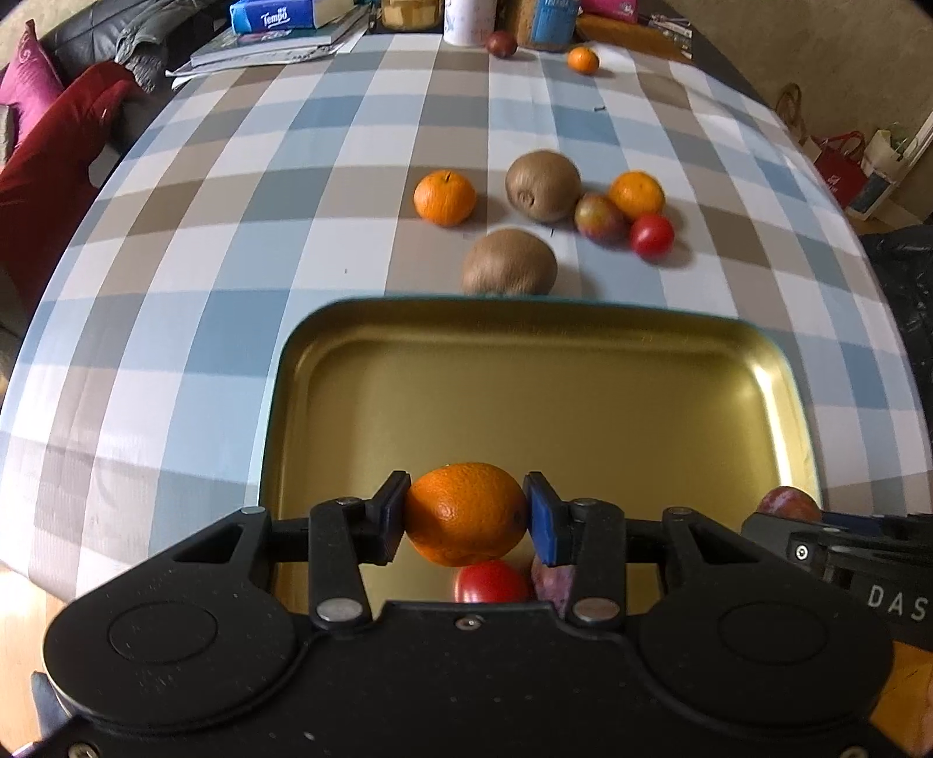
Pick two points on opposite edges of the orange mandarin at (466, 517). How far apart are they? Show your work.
Physical span ≈ 3.4 cm
Endpoints: (457, 463), (475, 564)
Apparent span = √((475 - 457)² + (564 - 463)²) = 103 px
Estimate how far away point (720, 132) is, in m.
0.408
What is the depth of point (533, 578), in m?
0.192
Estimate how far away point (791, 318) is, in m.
0.293
